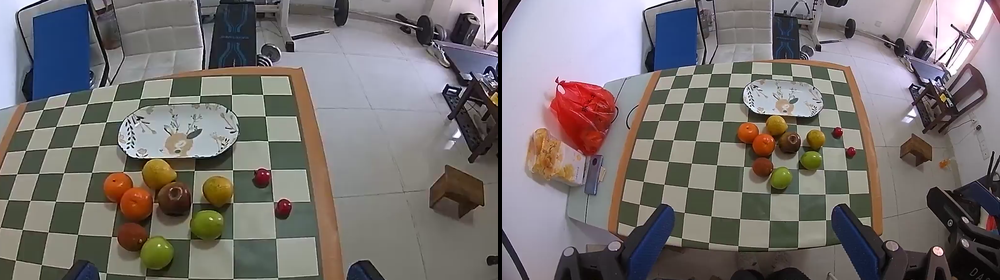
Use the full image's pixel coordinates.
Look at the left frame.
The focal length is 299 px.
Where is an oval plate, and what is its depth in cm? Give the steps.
Location: (136, 134)
Opposite edges: (118, 132), (239, 129)
Apparent span = √((239 − 118)² + (132 − 129)²) = 121 px
Real span ≈ 28.2 cm
Distance from the camera = focal length × real span ÷ apparent span = 299 × 28.2 ÷ 121 = 69.7 cm
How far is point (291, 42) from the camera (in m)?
1.963
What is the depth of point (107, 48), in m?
2.061
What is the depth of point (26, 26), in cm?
109.6
